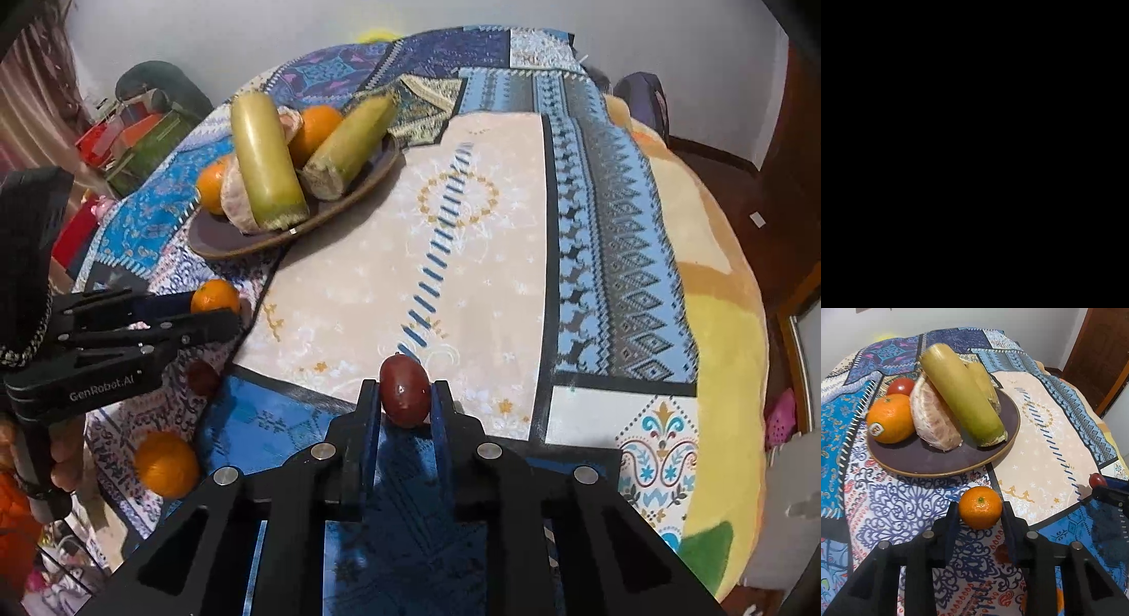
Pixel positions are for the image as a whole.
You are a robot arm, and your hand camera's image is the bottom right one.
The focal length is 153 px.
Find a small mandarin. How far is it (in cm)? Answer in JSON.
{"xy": [980, 507], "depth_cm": 10.3}
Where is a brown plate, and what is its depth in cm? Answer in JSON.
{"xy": [936, 461], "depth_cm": 13.8}
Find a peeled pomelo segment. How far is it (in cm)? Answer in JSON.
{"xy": [934, 419], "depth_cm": 12.6}
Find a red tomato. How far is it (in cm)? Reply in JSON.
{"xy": [901, 386], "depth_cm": 15.5}
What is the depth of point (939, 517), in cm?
12.7
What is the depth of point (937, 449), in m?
0.150
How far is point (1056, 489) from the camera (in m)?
0.155
